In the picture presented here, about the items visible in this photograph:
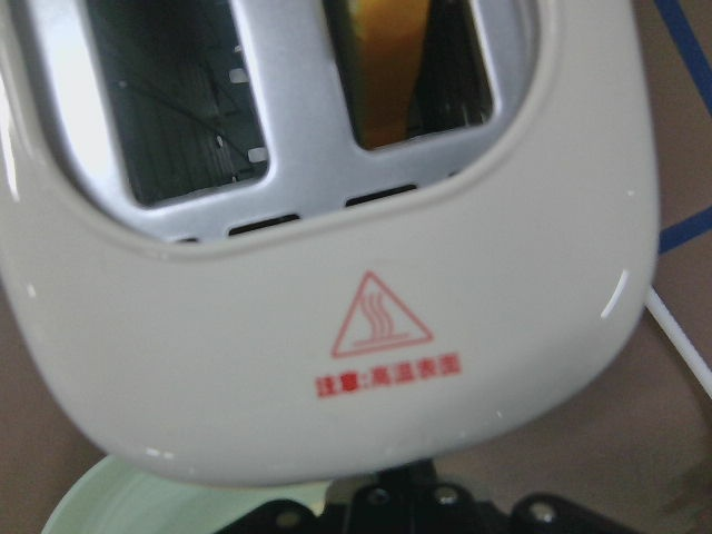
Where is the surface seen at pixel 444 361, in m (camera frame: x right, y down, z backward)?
(0.014, 0.017, -0.090)

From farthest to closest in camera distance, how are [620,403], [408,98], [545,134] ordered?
[620,403] → [408,98] → [545,134]

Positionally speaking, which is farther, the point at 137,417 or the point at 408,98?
the point at 408,98

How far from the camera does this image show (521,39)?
9.2 centimetres

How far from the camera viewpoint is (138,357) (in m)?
0.092

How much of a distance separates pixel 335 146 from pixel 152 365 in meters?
0.051

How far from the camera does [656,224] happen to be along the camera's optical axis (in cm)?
9.1

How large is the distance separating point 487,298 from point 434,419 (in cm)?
2.4

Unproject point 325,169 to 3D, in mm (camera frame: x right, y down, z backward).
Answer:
(-7, -17, -94)

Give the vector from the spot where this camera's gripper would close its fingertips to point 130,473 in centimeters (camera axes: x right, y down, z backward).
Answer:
(-12.0, 3.8, -8.1)

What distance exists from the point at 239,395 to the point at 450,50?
0.252 ft

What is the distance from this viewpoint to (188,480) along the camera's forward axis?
97 mm

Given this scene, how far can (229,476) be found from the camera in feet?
0.312

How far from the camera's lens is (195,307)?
91 mm

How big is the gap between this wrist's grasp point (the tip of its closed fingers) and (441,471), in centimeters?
10.5

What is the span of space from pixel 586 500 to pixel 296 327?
0.226m

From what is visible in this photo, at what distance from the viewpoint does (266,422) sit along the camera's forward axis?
9.2cm

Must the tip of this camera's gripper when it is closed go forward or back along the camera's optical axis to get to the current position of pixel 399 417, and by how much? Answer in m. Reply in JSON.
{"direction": "back", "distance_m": 0.068}

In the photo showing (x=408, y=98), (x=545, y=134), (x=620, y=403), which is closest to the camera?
(x=545, y=134)

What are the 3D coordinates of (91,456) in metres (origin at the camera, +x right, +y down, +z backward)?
(-0.134, 0.096, -0.254)

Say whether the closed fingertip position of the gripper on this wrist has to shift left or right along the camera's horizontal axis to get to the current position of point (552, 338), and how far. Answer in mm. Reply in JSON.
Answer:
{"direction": "right", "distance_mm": 23}

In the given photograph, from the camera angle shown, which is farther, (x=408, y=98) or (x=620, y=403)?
(x=620, y=403)

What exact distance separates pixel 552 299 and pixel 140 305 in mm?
73

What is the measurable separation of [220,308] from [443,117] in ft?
0.204

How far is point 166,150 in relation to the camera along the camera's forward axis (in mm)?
118

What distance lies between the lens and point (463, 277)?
0.090 meters

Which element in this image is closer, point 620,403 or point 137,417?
point 137,417
